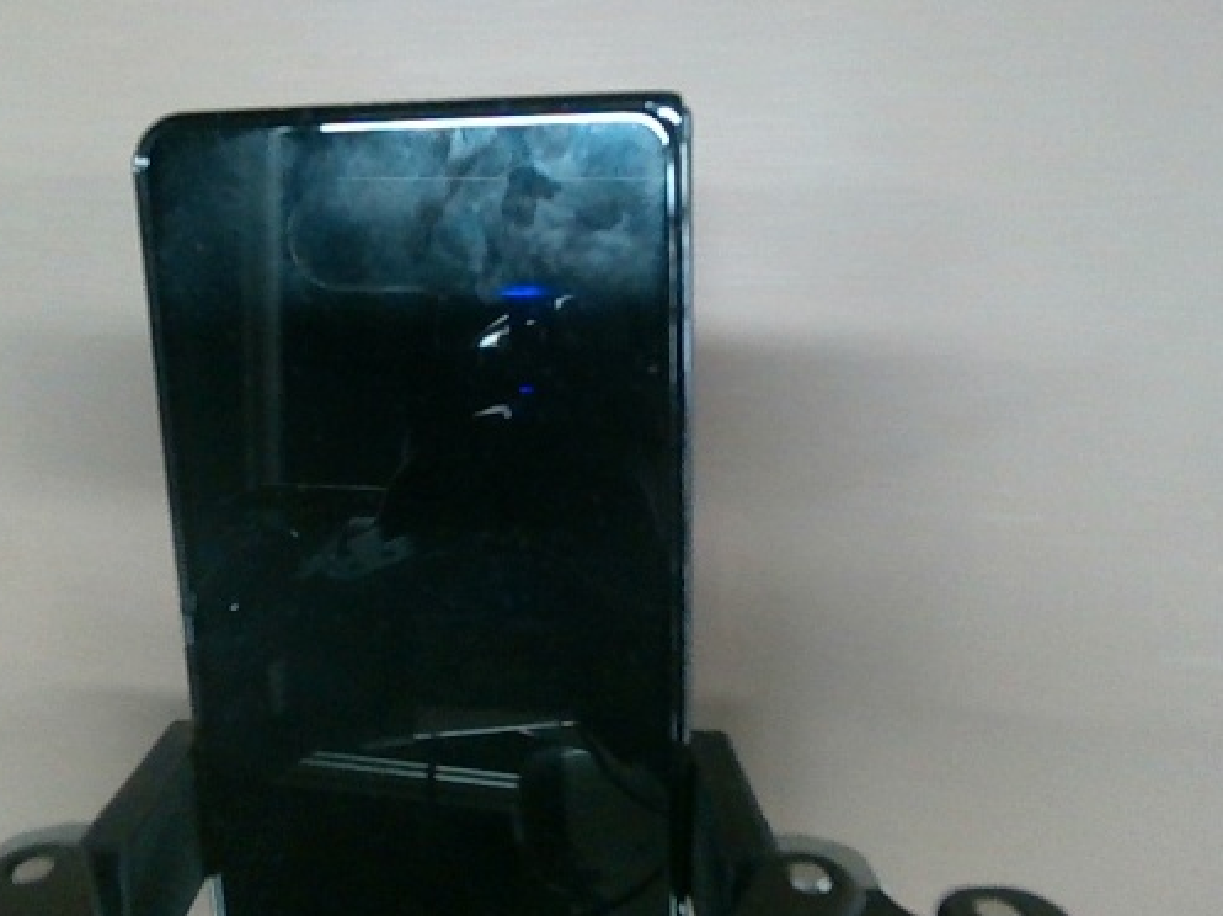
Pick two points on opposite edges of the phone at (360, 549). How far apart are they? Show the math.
Actual size: about 7.1 cm
Edges: (178, 549), (685, 549)
Apparent size = 685 - 178 = 507 px
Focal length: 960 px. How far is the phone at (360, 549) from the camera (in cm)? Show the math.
Distance from the camera = focal length * actual size / apparent size = 960 * 7.1 / 507 = 13.4 cm
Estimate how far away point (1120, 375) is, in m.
0.167
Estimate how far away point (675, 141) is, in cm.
11.9
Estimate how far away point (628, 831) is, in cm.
13.9
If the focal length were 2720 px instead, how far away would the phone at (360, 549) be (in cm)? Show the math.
Distance from the camera = focal length * actual size / apparent size = 2720 * 7.1 / 507 = 38.1 cm
